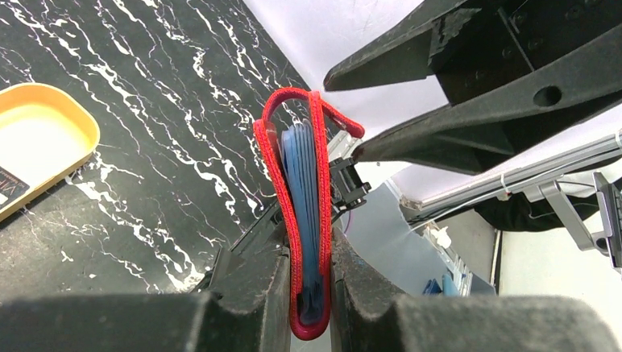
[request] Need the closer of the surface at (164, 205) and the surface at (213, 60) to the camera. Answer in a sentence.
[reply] Between the surface at (164, 205) and the surface at (213, 60), the lens is nearest to the surface at (164, 205).
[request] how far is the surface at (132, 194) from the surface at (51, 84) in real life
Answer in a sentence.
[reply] The estimated distance from the surface at (132, 194) to the surface at (51, 84) is 17.2 cm.
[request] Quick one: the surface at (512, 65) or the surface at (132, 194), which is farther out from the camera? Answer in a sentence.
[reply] Between the surface at (512, 65) and the surface at (132, 194), the one that lies farther from the camera is the surface at (132, 194).
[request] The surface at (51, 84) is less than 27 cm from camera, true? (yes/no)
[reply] No.
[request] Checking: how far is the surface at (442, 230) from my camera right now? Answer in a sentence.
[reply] The depth of the surface at (442, 230) is 95.4 cm.
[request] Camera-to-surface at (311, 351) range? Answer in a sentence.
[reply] The surface at (311, 351) has a depth from the camera of 54.5 cm.
